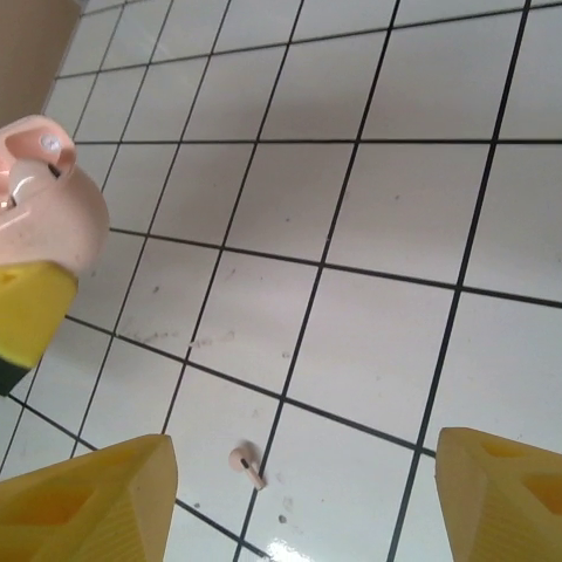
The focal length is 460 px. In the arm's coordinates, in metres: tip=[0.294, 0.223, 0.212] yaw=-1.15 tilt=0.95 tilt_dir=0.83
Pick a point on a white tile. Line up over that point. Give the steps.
White tile: at (372, 336)
Spot straight below the gripper: (481, 462)
Error right in the image ≈ -0.057 m
Error up in the image ≈ 0.079 m
Image right, in the arm's axes = (cos(yaw), sin(yaw)) = (cos(-1.15), sin(-1.15)) = (0.408, -0.913)
Image up, in the arm's axes = (-sin(yaw), cos(yaw)) = (0.913, 0.408)
Move = error right × image right + error up × image up = -0.057 × (0.408, -0.913) + 0.079 × (0.913, 0.408) = (0.049, 0.084) m
New position = tip + move = (0.294, 0.223) + (0.049, 0.084) = (0.343, 0.307) m
Length of the move = √(0.049² + 0.084²) = 0.097 m
Already lined up (within 0.02 m)? 0.097 ≥ 0.02, so no
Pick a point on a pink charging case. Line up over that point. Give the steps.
Pink charging case: at (57, 225)
Spot straight below the gripper: (481, 462)
Error right in the image ≈ -0.081 m
Error up in the image ≈ 0.070 m
Image right, in the arm's axes = (cos(yaw), sin(yaw)) = (cos(-1.15), sin(-1.15)) = (0.408, -0.913)
Image up, in the arm's axes = (-sin(yaw), cos(yaw)) = (0.913, 0.408)
Move = error right × image right + error up × image up = -0.081 × (0.408, -0.913) + 0.070 × (0.913, 0.408) = (0.031, 0.103) m
New position = tip + move = (0.294, 0.223) + (0.031, 0.103) = (0.325, 0.326) m
Length of the move = √(0.031² + 0.103²) = 0.108 m
Already lined up (within 0.02 m)? 0.108 ≥ 0.02, so no
